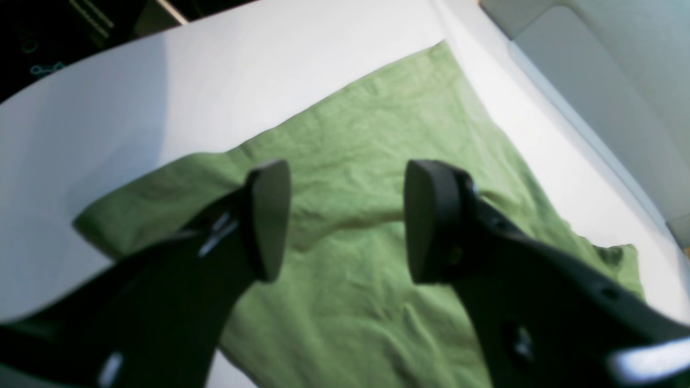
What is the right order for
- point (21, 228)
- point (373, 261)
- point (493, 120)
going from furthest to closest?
point (493, 120) > point (373, 261) > point (21, 228)

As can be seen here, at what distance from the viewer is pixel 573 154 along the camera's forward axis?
524 millimetres

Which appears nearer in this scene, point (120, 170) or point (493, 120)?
point (120, 170)

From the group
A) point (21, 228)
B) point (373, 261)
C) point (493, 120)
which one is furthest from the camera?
point (493, 120)

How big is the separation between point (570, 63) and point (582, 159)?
0.189 meters

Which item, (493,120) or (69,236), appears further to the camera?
(493,120)

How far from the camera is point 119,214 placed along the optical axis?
17.9cm

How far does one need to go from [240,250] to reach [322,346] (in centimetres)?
15.0

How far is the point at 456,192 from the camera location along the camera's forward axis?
3.36 inches

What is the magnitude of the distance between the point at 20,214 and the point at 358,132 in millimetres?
251

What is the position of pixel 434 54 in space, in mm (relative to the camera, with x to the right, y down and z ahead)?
(122, -207, 425)

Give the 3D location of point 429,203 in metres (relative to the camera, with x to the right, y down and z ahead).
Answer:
(0.024, 0.002, 0.088)

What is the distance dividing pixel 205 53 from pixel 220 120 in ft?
0.234

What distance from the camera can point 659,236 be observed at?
0.567 meters

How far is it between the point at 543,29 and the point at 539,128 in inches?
8.25

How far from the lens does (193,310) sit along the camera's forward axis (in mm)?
67

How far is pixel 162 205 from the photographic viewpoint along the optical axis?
0.193 m

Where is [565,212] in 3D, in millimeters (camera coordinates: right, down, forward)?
(316, 23, 427)

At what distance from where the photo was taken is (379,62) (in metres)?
0.367

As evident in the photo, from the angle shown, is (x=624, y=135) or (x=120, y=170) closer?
(x=120, y=170)

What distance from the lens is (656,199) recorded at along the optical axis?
24.22 inches

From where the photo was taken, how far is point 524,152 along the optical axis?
443 millimetres

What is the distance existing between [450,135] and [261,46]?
238 mm
